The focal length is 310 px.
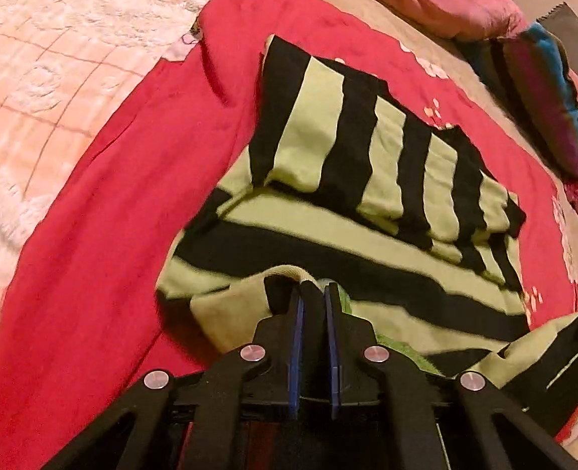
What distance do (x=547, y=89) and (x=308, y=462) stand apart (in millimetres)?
904

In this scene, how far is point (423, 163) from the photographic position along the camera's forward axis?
12.46 inches

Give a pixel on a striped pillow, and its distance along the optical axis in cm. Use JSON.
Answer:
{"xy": [544, 100], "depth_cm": 54.6}

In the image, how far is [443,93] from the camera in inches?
17.12

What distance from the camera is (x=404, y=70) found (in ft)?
1.32

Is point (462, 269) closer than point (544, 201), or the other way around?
point (462, 269)

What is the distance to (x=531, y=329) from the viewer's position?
327 millimetres

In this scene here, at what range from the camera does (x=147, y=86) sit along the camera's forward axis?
218 mm

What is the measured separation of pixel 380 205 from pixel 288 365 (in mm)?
204

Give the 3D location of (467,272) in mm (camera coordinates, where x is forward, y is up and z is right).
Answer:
(295, -44, 194)

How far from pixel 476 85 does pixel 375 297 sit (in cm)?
71.6

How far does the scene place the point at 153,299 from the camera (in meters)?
0.16

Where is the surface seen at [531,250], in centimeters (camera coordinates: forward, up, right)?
(40.1, -3.2, 40.4)

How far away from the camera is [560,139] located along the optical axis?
23.59 inches

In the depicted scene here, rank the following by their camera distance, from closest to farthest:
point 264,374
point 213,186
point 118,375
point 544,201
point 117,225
point 264,374 < point 118,375 < point 117,225 < point 213,186 < point 544,201

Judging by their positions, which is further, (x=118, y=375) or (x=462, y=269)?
(x=462, y=269)

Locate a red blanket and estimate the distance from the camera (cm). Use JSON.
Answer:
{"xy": [93, 200], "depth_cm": 16.8}

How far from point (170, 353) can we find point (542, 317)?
0.50 meters

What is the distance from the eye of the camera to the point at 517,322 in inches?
11.62

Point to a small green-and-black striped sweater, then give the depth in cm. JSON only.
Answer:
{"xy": [363, 180], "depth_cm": 24.9}
